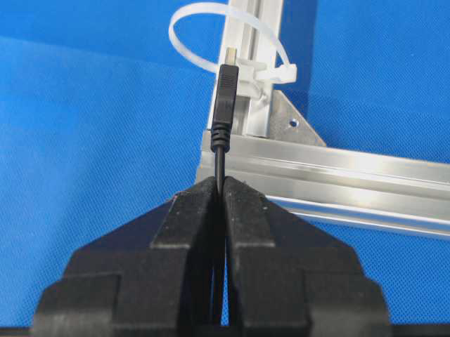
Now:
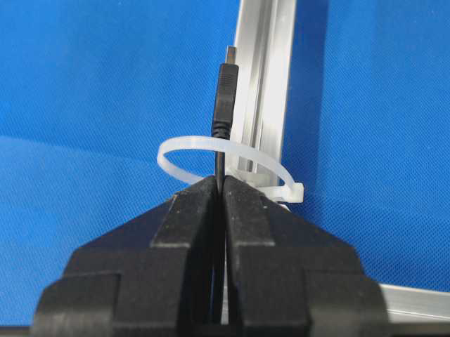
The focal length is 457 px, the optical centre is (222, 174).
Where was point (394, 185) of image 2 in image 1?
[380, 85]
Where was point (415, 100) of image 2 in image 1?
[402, 12]
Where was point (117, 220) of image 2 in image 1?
[129, 114]
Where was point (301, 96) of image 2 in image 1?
[297, 9]
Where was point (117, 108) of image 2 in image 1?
[128, 20]
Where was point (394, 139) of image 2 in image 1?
[382, 46]
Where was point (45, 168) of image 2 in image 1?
[63, 71]
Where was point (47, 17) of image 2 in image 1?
out of view
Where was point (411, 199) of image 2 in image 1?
[396, 96]
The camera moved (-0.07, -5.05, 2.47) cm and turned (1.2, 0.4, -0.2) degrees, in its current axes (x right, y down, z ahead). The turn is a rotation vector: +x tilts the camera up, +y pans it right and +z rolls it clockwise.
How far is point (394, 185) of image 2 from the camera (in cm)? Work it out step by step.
Match in image 1: (380, 85)
Lens distortion: small
With the camera's turn undone = (380, 85) rotated by (-1.2, -0.4, 0.2) degrees = (376, 96)
Shift in y = 96 - 185 = -89 px
Pixels from centre = 96 - 174 = -78 px
Depth = (focal length * move down - pixels from centre * move ahead) / shift = (457 * (-5.05) - (-78) * 2.47) / (-89) = (-2307.85 - (-192.66)) / (-89) = -2115.19 / (-89) = 23.8 cm
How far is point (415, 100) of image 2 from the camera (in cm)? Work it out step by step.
Match in image 1: (402, 12)
Lens distortion: small
With the camera's turn undone = (402, 12) rotated by (-1.2, -0.4, 0.2) degrees = (398, 24)
Shift in y = 24 - 100 = -76 px
Pixels from centre = 24 - 174 = -150 px
Depth = (focal length * move down - pixels from centre * move ahead) / shift = (457 * (-5.05) - (-150) * 2.47) / (-76) = (-2307.85 - (-370.5)) / (-76) = -1937.35 / (-76) = 25.5 cm
